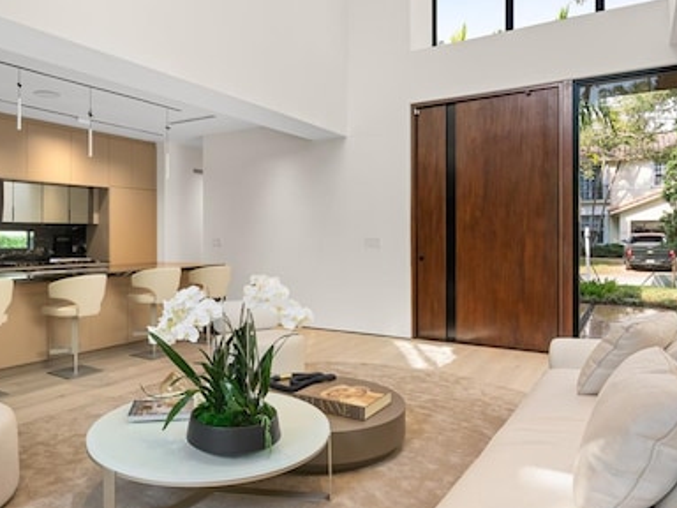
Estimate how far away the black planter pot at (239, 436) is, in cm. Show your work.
Edge pixels: (186, 436), (280, 437)
Real size ≈ 33.7 cm
Size in pixels = √((280 - 186)² + (437 - 436)²) = 94 px
Focal length ≈ 540 px
Distance from the camera = focal length · real size / size in pixels = 540 · 33.7 / 94 = 193.6 cm
